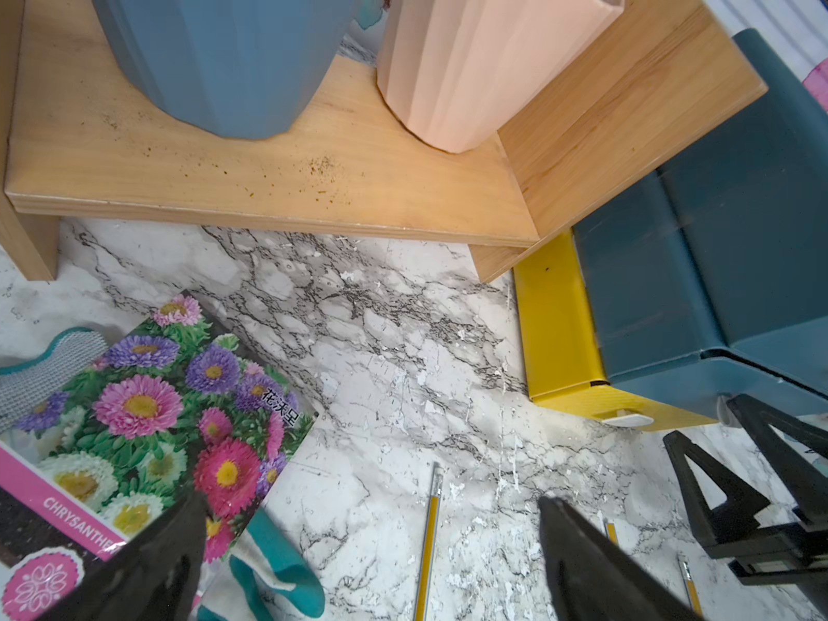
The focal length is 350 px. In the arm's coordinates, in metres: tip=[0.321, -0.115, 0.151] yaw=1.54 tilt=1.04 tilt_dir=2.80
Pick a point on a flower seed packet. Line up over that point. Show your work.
Flower seed packet: pixel (127, 429)
Where the gripper would land: (265, 515)
Offset right in the image: about -0.075 m
Offset up in the image: about 0.035 m
Image right, in the arm's axes = (cos(yaw), sin(yaw)) = (cos(1.54), sin(1.54)) = (0.031, 1.000)
Image up, in the arm's axes = (-sin(yaw), cos(yaw)) = (-1.000, 0.031)
Move = offset right * image right + offset up * image up = -0.075 * (0.031, 1.000) + 0.035 * (-1.000, 0.031) = (-0.037, -0.074) m
New position = tip + move = (0.321, -0.115) + (-0.037, -0.074) = (0.284, -0.189) m
Distance to move = sqrt((-0.037)^2 + (-0.074)^2) = 0.083 m
Lined up to begin with (within 0.02 m)? 0.083 >= 0.02, so no
